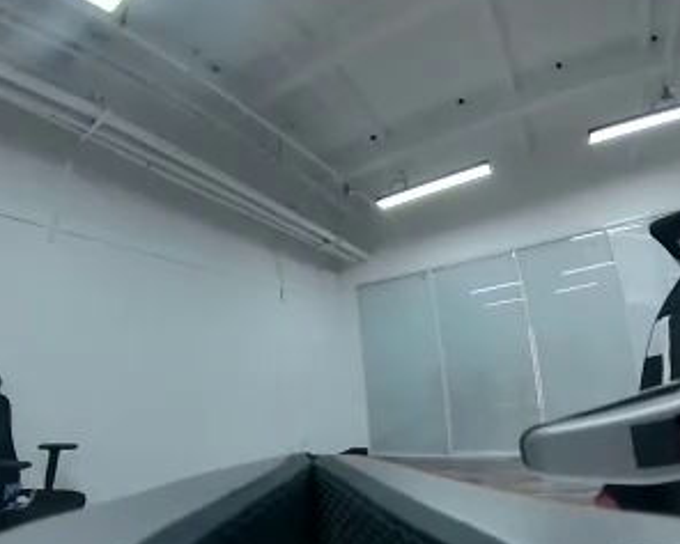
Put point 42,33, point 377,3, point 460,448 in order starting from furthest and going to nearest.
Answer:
1. point 460,448
2. point 377,3
3. point 42,33

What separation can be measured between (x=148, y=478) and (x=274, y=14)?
3.650 meters

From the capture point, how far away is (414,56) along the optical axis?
2.956 metres

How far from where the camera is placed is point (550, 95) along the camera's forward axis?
313.5cm

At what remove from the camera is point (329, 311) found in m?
4.626

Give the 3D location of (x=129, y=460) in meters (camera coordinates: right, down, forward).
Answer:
(-1.443, 1.301, 1.951)

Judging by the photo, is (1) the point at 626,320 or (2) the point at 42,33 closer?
(2) the point at 42,33

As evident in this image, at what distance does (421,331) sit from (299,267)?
1762mm

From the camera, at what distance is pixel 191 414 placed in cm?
249.6

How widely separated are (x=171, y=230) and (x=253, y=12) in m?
1.901

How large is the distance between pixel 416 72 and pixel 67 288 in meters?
3.487

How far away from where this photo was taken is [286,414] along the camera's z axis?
343.8 cm

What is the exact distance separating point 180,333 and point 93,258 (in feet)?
2.963

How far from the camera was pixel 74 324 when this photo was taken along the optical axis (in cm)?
187.5

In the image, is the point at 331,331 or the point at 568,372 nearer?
the point at 568,372

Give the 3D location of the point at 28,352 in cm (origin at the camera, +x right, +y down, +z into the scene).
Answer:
(-184.7, 45.9, 157.6)

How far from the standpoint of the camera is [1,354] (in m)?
1.429

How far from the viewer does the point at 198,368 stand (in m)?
2.662

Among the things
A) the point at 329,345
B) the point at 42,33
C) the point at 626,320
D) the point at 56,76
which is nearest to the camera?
the point at 42,33

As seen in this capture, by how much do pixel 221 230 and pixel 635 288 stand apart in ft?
14.553

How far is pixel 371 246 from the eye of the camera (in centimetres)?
509.7

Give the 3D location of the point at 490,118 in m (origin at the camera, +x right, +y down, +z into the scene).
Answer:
(1.601, -1.636, 3.428)

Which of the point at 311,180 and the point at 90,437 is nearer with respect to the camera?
the point at 90,437
